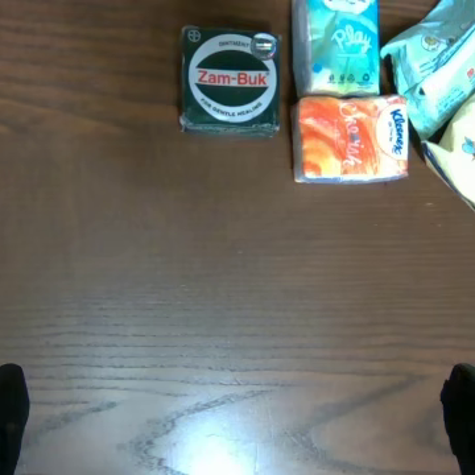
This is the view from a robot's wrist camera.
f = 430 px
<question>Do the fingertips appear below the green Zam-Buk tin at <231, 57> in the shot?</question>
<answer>Yes</answer>
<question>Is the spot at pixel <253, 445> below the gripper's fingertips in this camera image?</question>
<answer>Yes</answer>
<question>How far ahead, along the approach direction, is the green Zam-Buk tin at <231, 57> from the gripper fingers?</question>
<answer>About 22 centimeters</answer>
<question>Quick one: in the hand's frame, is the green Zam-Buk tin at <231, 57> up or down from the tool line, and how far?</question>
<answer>6 centimeters up</answer>
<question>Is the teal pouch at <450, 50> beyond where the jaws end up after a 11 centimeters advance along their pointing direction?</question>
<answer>Yes</answer>
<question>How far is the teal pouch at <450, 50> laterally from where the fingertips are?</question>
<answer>14 centimeters to the right</answer>
